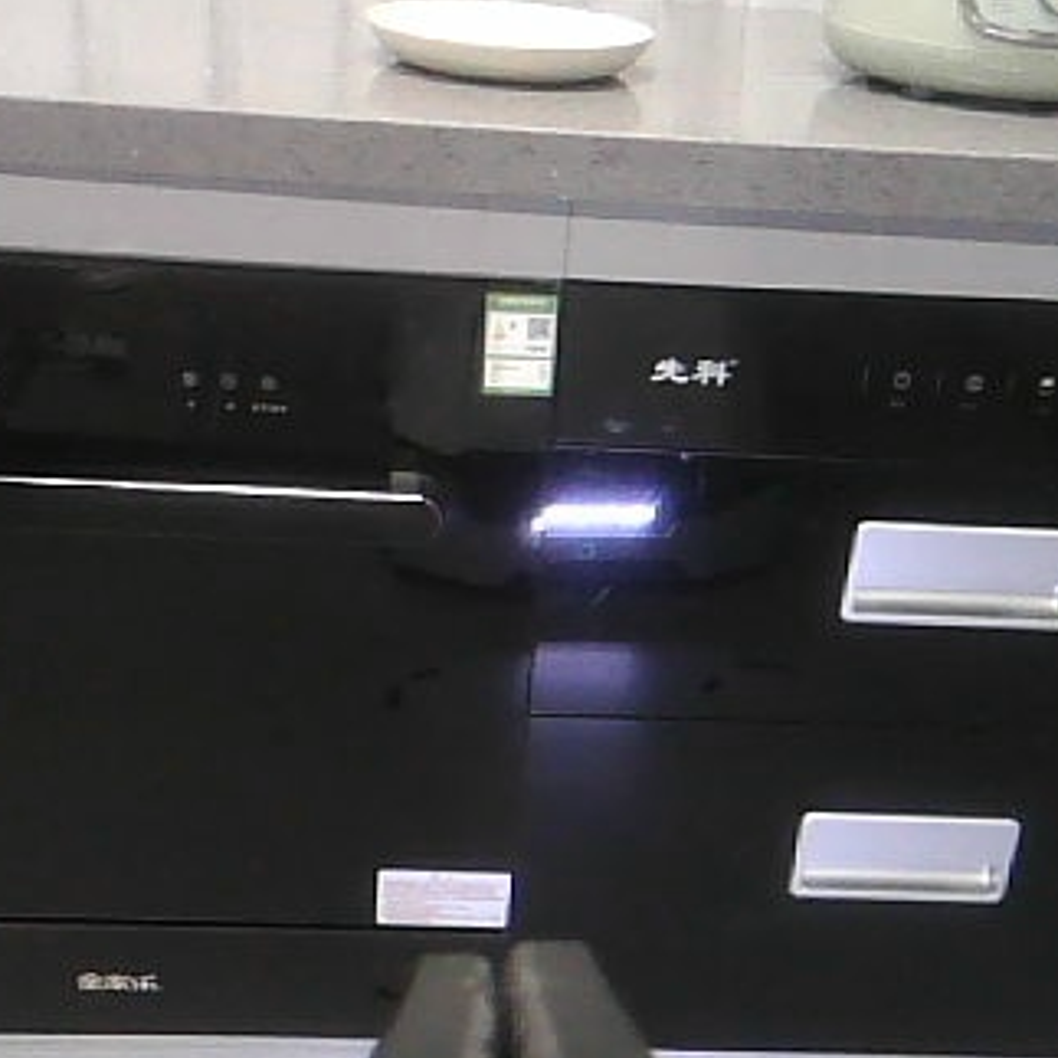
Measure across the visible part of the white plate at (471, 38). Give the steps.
True span ≈ 17.0 cm
Edges: (376, 31), (641, 51)
Span in the image = √((641 − 376)² + (51 − 31)²) = 266 px
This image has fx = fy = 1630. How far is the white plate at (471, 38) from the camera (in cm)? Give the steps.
Distance from the camera = focal length × true span ÷ span in the image = 1630 × 17.0 ÷ 266 = 104.2 cm
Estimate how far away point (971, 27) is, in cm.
103.5
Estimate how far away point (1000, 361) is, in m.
1.020
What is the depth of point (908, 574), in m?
1.092
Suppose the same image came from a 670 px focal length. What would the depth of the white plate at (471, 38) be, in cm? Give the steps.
Distance from the camera = focal length × true span ÷ span in the image = 670 × 17.0 ÷ 266 = 42.8 cm
